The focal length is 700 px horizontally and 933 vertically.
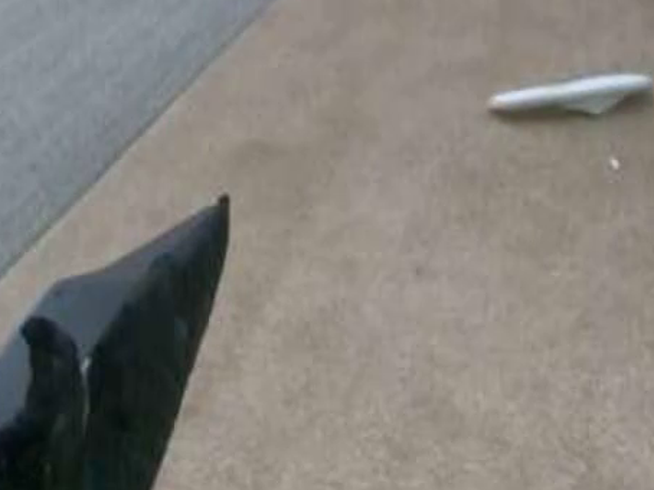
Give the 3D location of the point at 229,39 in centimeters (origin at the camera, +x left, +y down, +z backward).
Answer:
(18.0, -30.0, -140.5)

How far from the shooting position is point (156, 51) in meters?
1.388

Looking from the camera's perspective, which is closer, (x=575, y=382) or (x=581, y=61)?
(x=575, y=382)

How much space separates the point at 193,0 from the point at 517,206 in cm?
98.0

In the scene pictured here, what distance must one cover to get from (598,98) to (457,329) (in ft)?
1.498

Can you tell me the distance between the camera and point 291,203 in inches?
36.59

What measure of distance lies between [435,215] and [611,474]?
0.370m

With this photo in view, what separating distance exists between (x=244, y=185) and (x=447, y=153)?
11.10 inches

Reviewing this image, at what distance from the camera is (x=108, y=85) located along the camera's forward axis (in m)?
1.294

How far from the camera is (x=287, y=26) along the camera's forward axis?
1.416 m

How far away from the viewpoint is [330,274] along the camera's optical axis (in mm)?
810

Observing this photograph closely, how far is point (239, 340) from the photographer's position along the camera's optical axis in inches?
29.31

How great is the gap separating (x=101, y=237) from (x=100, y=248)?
1.08 inches

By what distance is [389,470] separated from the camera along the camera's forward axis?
0.597m

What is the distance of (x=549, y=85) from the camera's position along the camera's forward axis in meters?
1.014

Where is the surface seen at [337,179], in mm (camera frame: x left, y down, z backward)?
(-19, -67, -958)

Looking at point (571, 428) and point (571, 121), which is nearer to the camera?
point (571, 428)

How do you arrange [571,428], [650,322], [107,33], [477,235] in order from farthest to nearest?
1. [107,33]
2. [477,235]
3. [650,322]
4. [571,428]

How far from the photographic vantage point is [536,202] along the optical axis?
2.814 ft

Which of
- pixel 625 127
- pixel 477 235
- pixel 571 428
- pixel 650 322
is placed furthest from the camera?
pixel 625 127

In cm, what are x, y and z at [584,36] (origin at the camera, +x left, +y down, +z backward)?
(-47.4, -28.9, -122.3)

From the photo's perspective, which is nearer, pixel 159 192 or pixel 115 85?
pixel 159 192

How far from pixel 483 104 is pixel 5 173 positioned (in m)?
0.707
